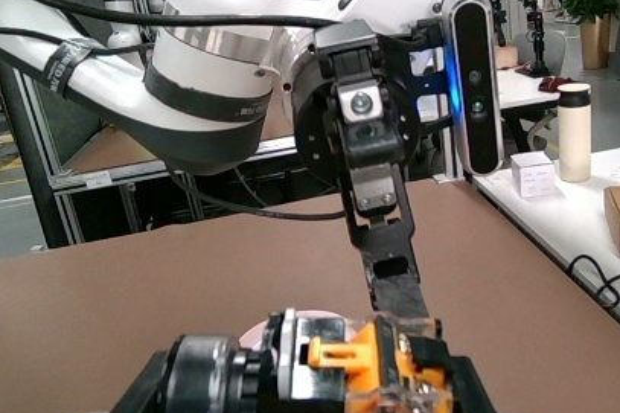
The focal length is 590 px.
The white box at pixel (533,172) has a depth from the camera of 126.9 centimetres.
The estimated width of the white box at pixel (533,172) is 8.5 centimetres.
